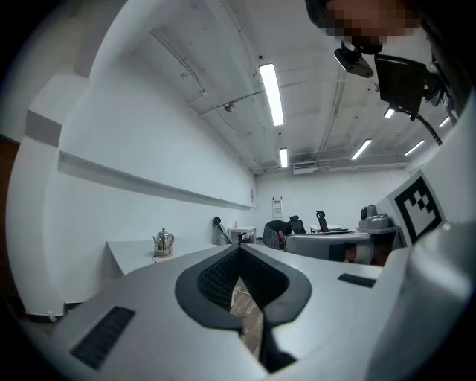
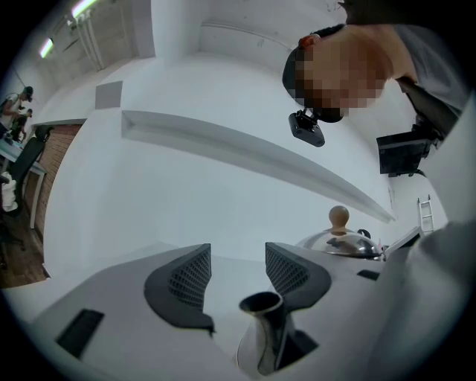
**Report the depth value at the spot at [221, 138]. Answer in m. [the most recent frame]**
0.73 m.

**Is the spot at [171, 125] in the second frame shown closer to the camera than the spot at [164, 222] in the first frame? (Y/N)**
Y.

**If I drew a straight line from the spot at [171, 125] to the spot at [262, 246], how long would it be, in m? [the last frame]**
1.03 m.

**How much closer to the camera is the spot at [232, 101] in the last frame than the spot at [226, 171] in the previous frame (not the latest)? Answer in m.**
2.17 m.

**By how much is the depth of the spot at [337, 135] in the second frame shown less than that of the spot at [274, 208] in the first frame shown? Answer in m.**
3.73 m.

